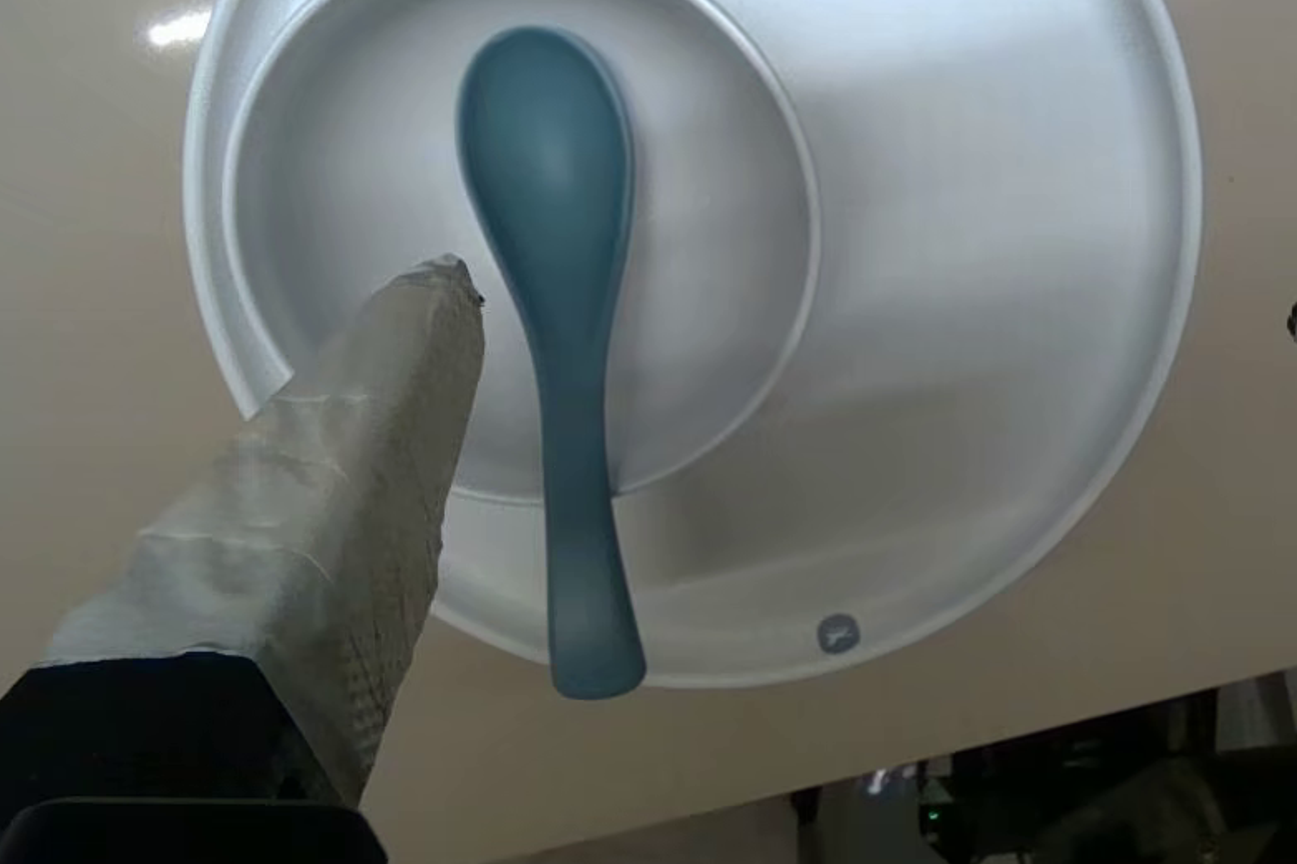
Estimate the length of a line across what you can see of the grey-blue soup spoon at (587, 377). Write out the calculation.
Real span ≈ 14.5 cm
Edge pixels: (523, 26), (642, 679)
Span in pixels = √((642 - 523)² + (679 - 26)²) = 664 px
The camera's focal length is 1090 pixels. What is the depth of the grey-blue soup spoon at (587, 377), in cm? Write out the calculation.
Distance from the camera = focal length × real span / span in pixels = 1090 × 14.5 / 664 = 23.8 cm
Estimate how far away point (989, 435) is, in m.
0.299
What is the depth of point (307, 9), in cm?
19.9
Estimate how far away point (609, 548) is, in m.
0.224
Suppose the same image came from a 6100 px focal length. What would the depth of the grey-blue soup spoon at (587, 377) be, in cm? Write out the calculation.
Distance from the camera = focal length × real span / span in pixels = 6100 × 14.5 / 664 = 133.2 cm
